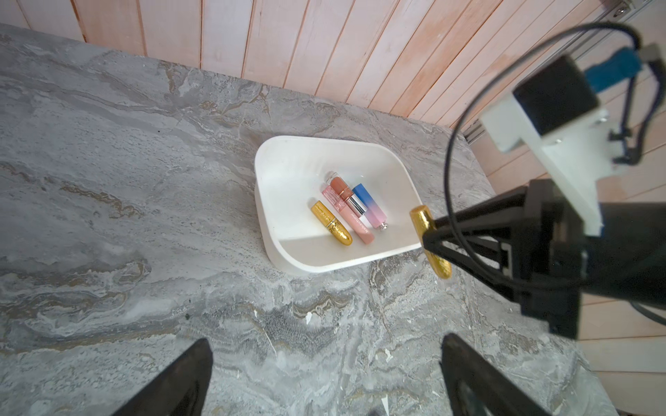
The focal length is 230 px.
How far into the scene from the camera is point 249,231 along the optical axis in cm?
28.6

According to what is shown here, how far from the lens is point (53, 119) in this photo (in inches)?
9.67

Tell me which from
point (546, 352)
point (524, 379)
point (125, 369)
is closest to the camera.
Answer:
point (125, 369)

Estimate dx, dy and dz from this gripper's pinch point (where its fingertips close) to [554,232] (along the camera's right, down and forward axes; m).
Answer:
(0.135, -0.039, 0.042)

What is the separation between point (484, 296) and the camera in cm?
43.2

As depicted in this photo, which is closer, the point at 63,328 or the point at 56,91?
the point at 63,328

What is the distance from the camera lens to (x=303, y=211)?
334 mm

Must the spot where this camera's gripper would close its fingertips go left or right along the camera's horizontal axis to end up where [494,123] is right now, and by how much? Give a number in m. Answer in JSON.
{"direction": "right", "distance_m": 0.096}

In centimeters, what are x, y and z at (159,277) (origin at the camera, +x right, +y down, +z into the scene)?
(-16.3, 5.9, 22.8)

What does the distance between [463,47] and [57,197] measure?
676mm

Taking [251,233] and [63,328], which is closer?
[63,328]

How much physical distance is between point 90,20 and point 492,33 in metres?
0.673

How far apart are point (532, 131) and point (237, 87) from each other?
0.391m

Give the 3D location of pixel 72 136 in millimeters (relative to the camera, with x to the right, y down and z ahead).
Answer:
(-269, -76, 247)

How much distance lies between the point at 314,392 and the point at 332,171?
276 mm

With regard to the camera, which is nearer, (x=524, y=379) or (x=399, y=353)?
(x=399, y=353)

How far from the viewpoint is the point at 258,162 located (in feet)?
0.839

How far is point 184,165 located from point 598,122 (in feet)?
1.148

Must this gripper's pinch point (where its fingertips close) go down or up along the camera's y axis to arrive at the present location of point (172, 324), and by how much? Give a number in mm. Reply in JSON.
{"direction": "down", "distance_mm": 47}

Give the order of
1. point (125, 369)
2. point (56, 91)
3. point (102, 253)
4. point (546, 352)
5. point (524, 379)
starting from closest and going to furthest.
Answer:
point (125, 369)
point (102, 253)
point (56, 91)
point (524, 379)
point (546, 352)

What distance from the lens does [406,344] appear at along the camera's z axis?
0.317 m

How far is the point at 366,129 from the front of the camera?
1.608 feet

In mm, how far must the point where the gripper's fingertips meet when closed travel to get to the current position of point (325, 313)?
201

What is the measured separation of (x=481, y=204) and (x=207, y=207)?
282mm

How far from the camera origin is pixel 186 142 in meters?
0.300

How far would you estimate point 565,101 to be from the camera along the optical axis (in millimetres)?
111

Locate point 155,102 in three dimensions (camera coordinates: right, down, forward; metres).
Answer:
(-0.224, -0.135, 0.305)
